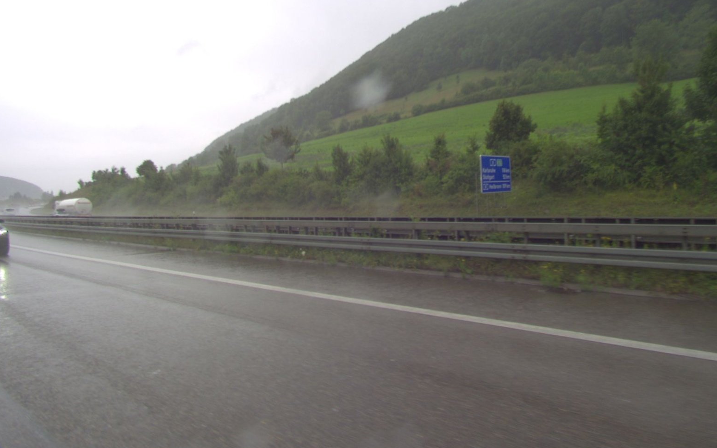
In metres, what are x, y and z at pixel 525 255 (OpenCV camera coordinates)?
(3.31, 0.60, 9.36)

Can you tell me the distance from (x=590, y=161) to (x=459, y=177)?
942 centimetres

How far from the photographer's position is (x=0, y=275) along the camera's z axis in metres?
11.3

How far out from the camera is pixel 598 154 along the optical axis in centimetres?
3139

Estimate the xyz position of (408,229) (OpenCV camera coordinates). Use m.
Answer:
(1.22, 0.12, 11.36)

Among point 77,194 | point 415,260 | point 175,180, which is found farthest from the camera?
point 175,180

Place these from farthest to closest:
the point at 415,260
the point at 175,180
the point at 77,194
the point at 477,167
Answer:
the point at 175,180 > the point at 77,194 > the point at 477,167 > the point at 415,260

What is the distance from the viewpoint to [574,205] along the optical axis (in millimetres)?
30312

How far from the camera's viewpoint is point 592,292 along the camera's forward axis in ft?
28.0

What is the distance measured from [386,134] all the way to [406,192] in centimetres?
645

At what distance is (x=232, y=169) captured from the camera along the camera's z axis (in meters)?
63.6

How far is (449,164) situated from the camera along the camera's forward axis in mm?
39389

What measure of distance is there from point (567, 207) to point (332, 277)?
2302 cm

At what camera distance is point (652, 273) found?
8316 millimetres

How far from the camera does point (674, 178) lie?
1133 inches

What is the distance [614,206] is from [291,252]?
23.1 metres

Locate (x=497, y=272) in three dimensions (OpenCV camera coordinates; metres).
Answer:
(2.89, 0.98, 9.83)

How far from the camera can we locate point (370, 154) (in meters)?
45.4

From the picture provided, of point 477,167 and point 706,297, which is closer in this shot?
point 706,297

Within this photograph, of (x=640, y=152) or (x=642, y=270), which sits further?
(x=640, y=152)

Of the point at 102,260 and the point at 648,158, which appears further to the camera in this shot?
the point at 648,158

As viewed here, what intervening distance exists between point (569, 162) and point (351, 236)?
2354 cm

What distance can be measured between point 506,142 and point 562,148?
238 inches
